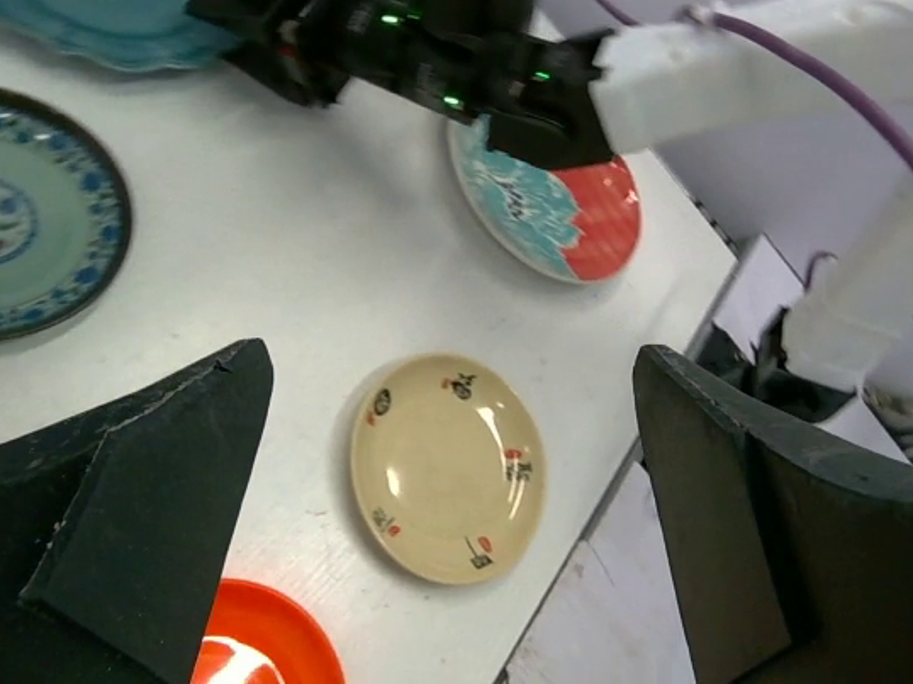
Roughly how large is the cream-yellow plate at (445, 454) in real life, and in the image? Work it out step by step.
Actual size: about 14.9 cm
Opposite edges: (448, 355), (448, 583)
Size in the image = 583 - 355 = 228 px
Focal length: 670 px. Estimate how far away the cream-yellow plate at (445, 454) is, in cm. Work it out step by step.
Distance from the camera = focal length * actual size / size in the image = 670 * 14.9 / 228 = 43.8 cm
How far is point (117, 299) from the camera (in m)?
0.382
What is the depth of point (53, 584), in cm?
7.5
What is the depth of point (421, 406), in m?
0.461
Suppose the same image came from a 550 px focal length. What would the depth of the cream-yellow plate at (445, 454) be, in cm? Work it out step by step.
Distance from the camera = focal length * actual size / size in the image = 550 * 14.9 / 228 = 35.9 cm
